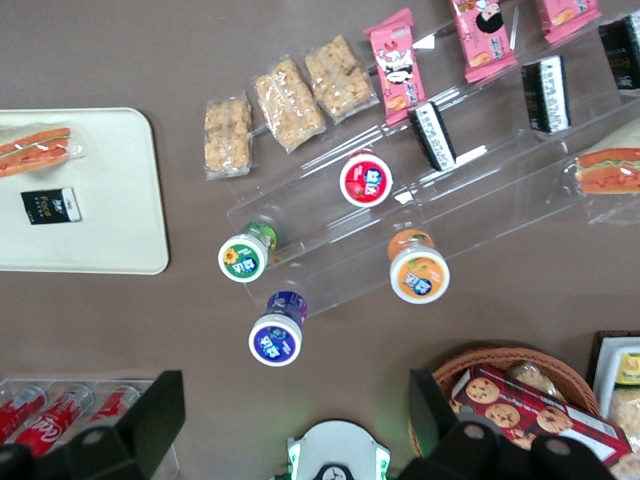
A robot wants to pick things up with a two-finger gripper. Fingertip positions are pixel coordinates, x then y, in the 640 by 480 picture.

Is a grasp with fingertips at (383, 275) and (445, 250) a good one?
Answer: Yes

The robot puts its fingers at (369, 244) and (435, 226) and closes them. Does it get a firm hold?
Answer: No

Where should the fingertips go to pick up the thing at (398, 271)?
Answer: [[380, 278], [452, 254]]

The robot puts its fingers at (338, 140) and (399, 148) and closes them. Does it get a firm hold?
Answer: No

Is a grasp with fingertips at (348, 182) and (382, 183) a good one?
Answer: No

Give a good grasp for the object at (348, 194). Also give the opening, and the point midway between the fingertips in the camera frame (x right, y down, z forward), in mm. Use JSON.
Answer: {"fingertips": [[333, 178], [398, 175]], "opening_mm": 73, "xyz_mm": [47, -72, 437]}

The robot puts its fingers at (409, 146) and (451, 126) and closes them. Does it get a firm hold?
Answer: Yes

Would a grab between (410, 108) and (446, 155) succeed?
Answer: No

